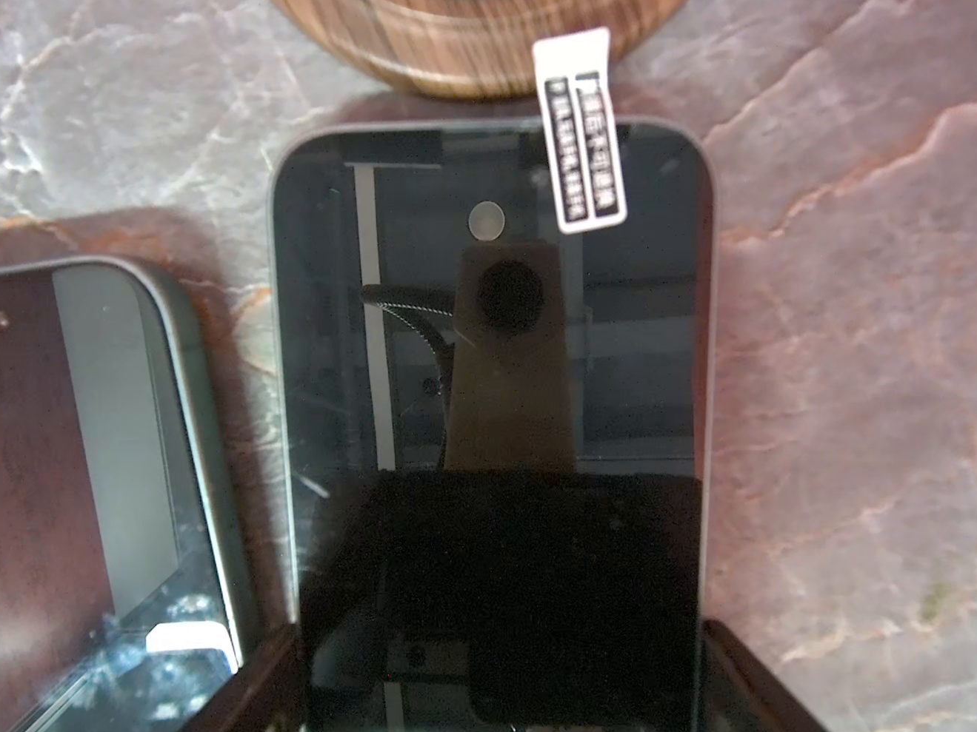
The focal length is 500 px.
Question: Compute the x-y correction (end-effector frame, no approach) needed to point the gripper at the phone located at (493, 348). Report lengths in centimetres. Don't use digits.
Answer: zero centimetres to the right, five centimetres up

